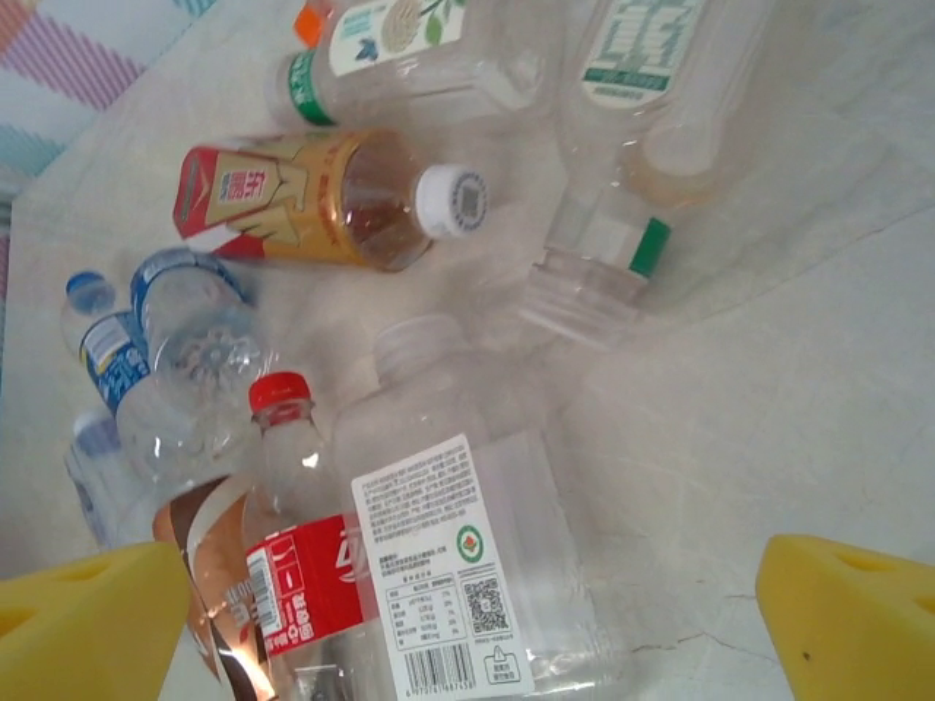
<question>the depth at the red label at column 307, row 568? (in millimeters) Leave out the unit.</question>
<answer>236</answer>
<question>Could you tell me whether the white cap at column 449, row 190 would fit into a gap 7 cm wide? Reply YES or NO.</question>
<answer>YES</answer>
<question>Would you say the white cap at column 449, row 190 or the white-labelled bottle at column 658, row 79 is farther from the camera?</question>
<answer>white cap</answer>
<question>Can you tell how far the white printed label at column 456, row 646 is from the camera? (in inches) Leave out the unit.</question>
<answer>7.7</answer>
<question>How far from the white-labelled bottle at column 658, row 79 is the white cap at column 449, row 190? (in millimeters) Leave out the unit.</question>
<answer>88</answer>
